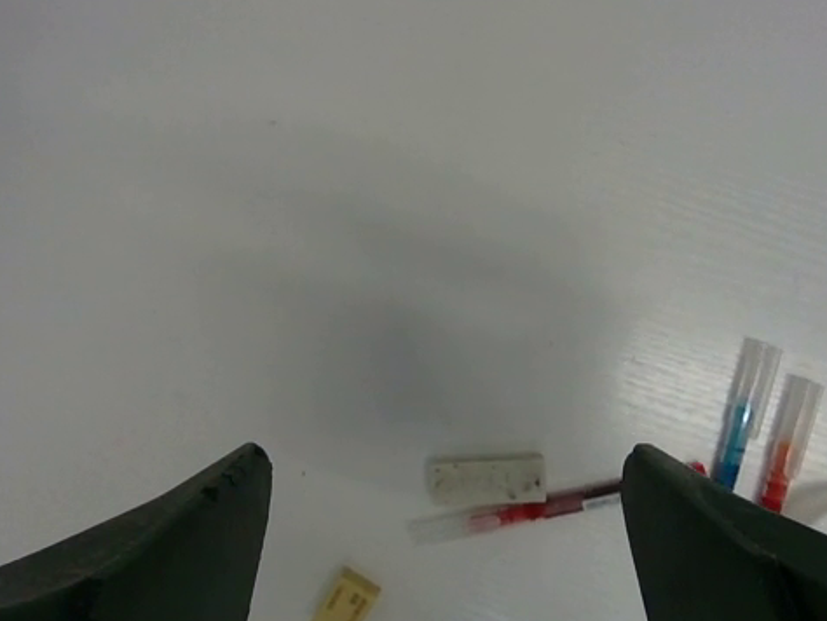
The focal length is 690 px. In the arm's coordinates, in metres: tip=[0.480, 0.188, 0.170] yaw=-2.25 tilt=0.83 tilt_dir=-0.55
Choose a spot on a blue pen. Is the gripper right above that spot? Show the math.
Blue pen: at (756, 367)
Where the gripper would land: (502, 394)
Error right in the image: about 0.117 m
Error up in the image: about 0.012 m
Image right, in the arm's axes = (cos(yaw), sin(yaw)) = (cos(-2.25), sin(-2.25)) = (-0.628, -0.778)
Image up, in the arm's axes = (-sin(yaw), cos(yaw)) = (0.778, -0.628)
Move = error right * image right + error up * image up = 0.117 * (-0.628, -0.778) + 0.012 * (0.778, -0.628) = (-0.064, -0.099) m
Goal = tip + move = (0.480, 0.188) + (-0.064, -0.099) = (0.416, 0.089) m
Distance to move = sqrt((-0.064)^2 + (-0.099)^2) = 0.118 m
Lined up (within 0.02 m)? 0.118 >= 0.02, so no
